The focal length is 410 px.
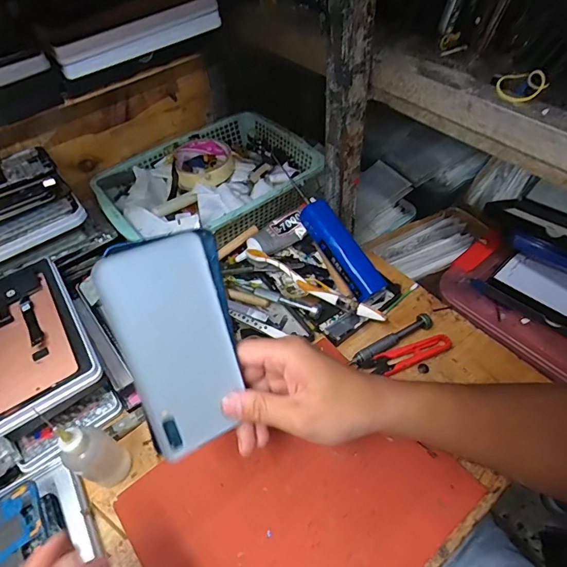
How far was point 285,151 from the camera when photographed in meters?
0.587

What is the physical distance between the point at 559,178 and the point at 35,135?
524 mm

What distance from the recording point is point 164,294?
0.912 feet

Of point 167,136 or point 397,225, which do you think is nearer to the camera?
point 167,136

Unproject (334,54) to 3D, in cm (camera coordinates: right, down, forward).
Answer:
(4.5, -20.1, 36.3)

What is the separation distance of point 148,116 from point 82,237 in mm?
186

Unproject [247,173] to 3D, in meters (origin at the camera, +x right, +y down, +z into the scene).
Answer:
(-0.048, -0.149, 0.559)

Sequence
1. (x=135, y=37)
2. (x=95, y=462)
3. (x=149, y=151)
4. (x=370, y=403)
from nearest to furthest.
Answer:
1. (x=370, y=403)
2. (x=95, y=462)
3. (x=135, y=37)
4. (x=149, y=151)

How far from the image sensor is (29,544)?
1.113ft

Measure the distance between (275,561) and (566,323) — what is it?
0.375 meters

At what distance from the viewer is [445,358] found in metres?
0.430

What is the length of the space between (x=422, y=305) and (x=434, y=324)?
0.093ft

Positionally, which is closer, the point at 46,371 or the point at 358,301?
the point at 46,371

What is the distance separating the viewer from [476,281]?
522 millimetres

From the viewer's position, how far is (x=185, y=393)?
0.984 feet

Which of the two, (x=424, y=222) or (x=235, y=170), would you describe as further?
(x=424, y=222)

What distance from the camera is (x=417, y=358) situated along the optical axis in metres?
0.426

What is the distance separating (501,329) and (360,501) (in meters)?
0.260

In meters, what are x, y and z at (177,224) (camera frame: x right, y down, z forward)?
(-0.126, -0.070, 0.489)

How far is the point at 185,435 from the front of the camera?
0.305m

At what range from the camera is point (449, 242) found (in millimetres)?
633

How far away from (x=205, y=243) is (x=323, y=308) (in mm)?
214

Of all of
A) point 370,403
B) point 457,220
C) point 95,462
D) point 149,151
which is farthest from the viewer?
point 457,220
